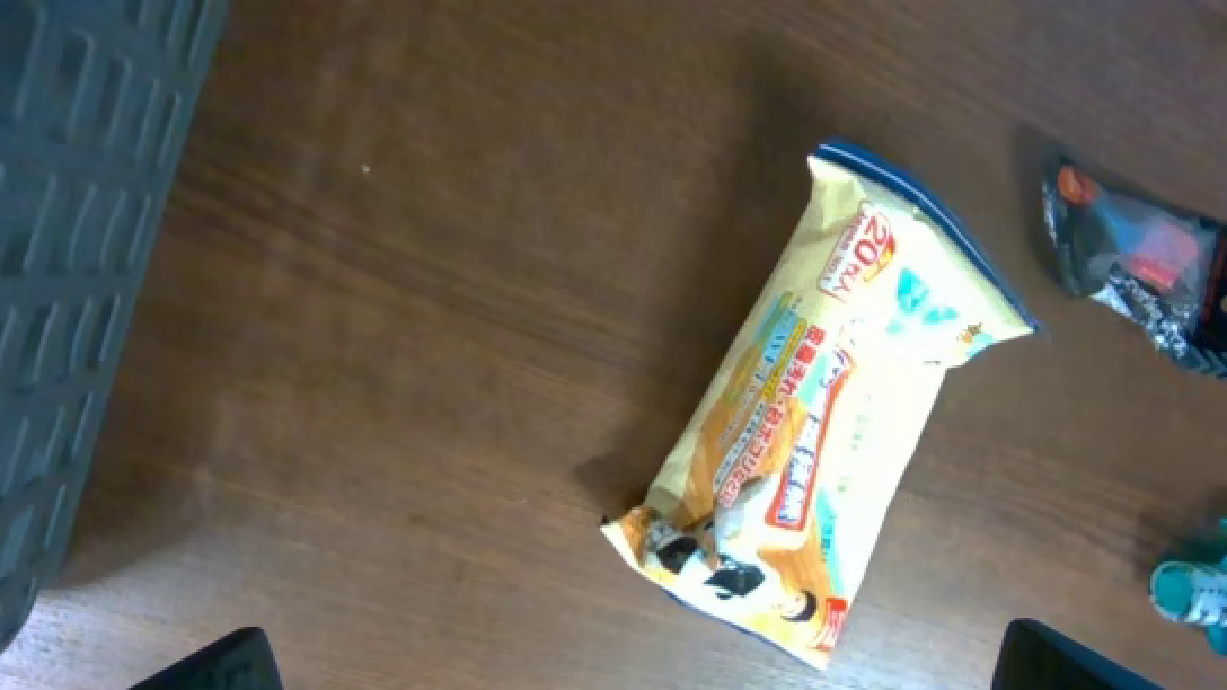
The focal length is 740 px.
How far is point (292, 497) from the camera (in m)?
0.319
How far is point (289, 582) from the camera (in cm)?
32.5
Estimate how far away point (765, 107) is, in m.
0.327
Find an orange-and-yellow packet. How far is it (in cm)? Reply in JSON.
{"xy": [754, 528], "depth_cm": 29.7}
